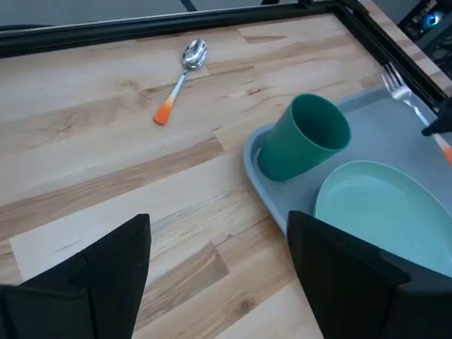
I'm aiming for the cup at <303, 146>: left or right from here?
Right.
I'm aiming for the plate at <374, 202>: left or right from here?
Right.
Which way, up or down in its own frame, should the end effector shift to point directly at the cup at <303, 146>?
Down.
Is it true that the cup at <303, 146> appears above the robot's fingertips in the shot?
Yes.
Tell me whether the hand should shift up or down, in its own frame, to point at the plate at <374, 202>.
Down.
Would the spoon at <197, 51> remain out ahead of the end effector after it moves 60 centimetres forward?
No.
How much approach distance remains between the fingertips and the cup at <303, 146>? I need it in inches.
8.5 inches.
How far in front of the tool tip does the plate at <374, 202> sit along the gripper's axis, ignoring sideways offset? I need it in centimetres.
29.8 centimetres.
